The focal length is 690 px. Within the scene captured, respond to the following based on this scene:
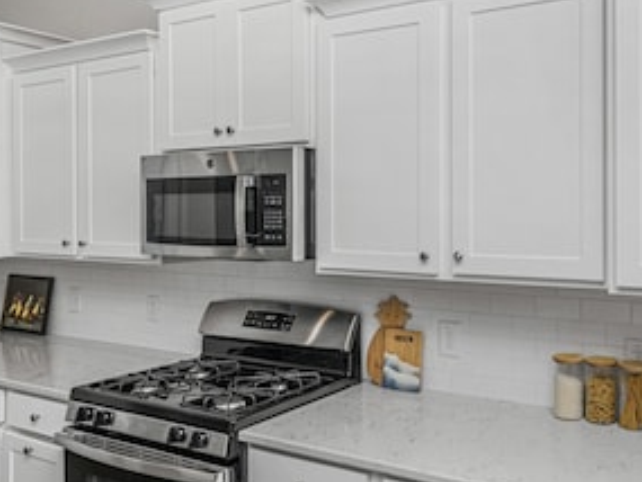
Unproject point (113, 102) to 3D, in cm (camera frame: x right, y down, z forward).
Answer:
(-86, -59, 310)

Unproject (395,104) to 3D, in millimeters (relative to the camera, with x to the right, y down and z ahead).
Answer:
(243, -434, 2172)

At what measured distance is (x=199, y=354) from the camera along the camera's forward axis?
3.21m

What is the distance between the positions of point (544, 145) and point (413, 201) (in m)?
0.46

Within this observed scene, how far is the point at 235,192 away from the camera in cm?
252

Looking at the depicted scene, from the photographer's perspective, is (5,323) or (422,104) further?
(5,323)

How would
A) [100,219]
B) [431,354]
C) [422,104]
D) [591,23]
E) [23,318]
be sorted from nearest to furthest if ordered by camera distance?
[591,23]
[422,104]
[431,354]
[100,219]
[23,318]

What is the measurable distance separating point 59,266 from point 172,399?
1827mm

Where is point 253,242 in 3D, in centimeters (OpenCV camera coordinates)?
(-22, 0, 249)

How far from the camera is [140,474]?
230 cm

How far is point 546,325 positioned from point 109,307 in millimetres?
2306

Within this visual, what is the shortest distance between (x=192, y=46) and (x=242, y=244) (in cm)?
79

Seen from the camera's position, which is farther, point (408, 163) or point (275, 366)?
point (275, 366)

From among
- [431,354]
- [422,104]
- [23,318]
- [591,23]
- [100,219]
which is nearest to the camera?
[591,23]

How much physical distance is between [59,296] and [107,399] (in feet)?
5.26

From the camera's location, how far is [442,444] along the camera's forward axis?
1911mm

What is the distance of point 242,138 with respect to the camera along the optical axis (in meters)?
2.55

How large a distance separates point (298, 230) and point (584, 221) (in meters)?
1.00

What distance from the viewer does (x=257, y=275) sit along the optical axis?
301 cm

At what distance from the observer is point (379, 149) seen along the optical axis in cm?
222

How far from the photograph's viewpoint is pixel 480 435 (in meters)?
1.97

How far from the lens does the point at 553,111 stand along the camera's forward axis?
184 cm

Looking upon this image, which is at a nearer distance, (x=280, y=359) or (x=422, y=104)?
(x=422, y=104)
